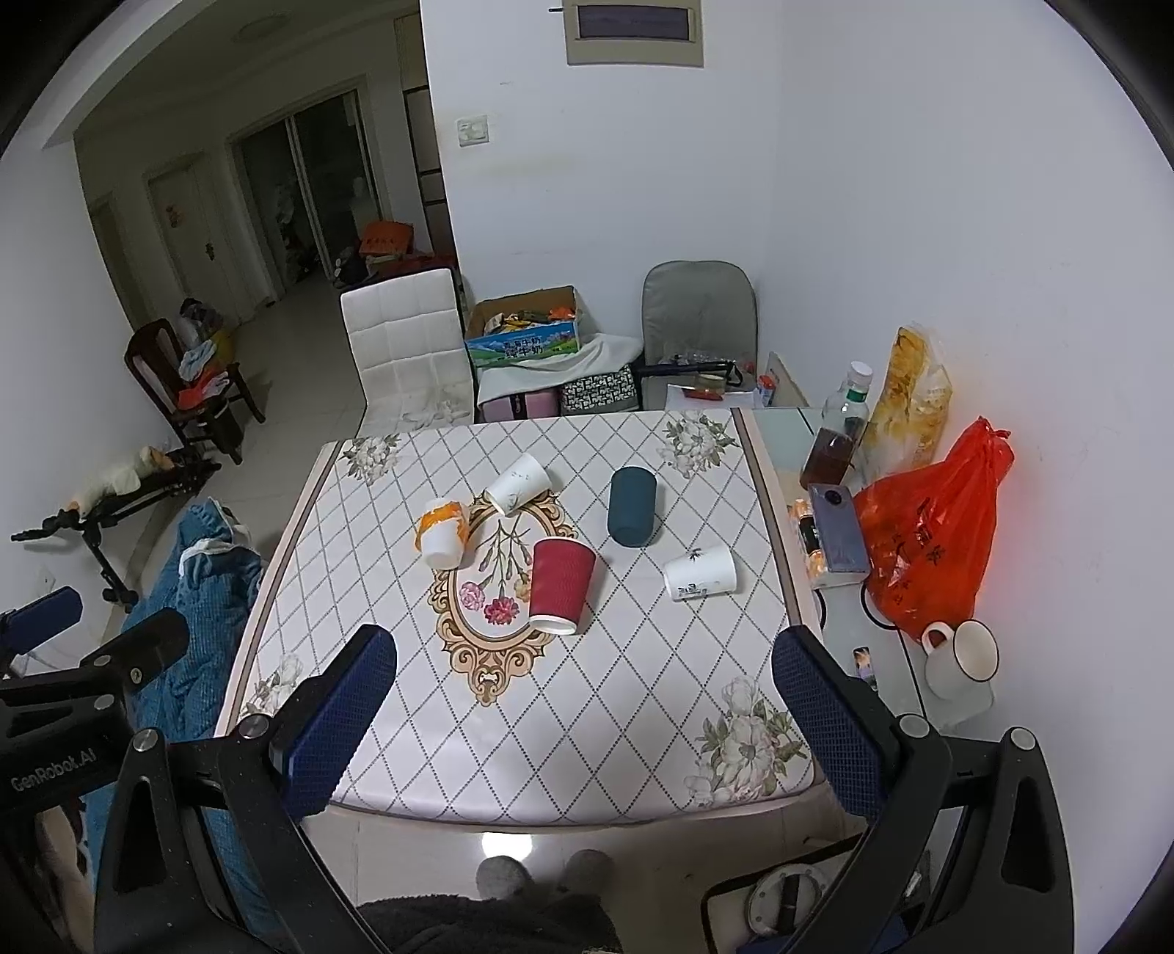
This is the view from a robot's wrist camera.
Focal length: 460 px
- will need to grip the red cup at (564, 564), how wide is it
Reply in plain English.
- Maybe 3 inches.
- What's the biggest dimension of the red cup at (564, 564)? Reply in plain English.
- It comes to about 5 inches.
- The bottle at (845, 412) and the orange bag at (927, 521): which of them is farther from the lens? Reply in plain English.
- The bottle.
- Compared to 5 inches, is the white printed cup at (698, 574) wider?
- no
